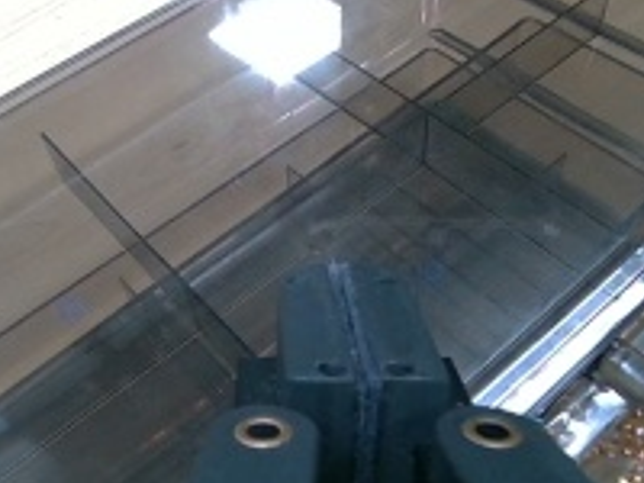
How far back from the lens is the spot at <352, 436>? 8.1 centimetres
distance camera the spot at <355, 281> 10.9 centimetres
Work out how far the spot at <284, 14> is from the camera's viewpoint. 20.3 centimetres
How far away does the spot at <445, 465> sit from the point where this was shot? 6.9 centimetres
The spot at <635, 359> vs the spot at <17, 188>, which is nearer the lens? The spot at <635, 359>
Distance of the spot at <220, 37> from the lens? 19.1 centimetres
